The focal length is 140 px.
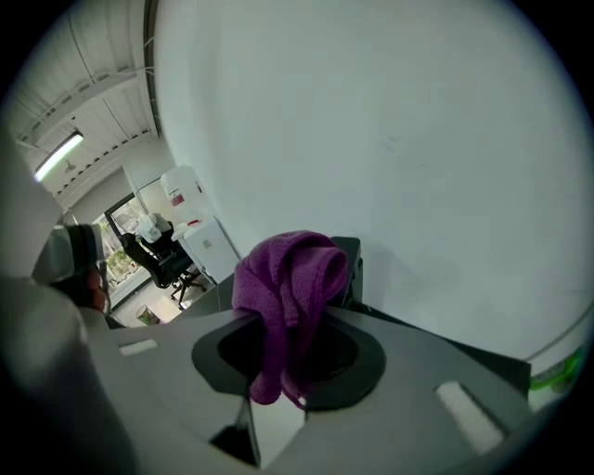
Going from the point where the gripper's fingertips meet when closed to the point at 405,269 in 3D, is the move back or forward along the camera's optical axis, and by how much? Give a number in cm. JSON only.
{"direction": "forward", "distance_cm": 5.0}

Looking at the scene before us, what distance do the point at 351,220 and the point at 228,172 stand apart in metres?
0.39

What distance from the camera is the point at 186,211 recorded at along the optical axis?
0.90 meters

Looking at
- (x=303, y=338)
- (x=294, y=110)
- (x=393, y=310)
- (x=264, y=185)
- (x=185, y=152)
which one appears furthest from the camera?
(x=185, y=152)

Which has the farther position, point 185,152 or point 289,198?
point 185,152

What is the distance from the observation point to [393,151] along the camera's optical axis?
0.10m

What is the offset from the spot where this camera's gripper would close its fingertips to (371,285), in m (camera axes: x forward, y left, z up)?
(0.114, -0.136, -0.033)

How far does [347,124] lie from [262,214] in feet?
1.00

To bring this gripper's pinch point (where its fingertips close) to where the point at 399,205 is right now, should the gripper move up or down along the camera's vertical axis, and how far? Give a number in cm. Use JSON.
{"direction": "up", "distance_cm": 8.5}

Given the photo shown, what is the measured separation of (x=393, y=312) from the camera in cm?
21.3

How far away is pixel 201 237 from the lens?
958mm

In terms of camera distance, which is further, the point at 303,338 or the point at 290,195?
the point at 290,195

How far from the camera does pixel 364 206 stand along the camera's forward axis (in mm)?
157

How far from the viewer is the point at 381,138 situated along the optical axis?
0.10 meters

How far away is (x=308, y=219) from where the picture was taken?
249 mm

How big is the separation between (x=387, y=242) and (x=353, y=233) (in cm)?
4.9

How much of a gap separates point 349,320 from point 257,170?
29.7 cm

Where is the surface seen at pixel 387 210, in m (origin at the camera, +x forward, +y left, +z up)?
(0.138, -0.099, 0.028)

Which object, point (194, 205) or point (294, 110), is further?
point (194, 205)

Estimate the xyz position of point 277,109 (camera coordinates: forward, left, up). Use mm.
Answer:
(157, 28, 176)

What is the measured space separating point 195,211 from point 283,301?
46.42 inches

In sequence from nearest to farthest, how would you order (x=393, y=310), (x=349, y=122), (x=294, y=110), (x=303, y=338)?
(x=303, y=338), (x=349, y=122), (x=294, y=110), (x=393, y=310)

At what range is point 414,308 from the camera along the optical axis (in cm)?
17.2

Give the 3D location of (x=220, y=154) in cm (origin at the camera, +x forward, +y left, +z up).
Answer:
(35.9, 23.3, 24.7)

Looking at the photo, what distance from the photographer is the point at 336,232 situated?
0.707 feet

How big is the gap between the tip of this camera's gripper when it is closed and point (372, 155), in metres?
0.16

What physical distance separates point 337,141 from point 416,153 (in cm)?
8.1
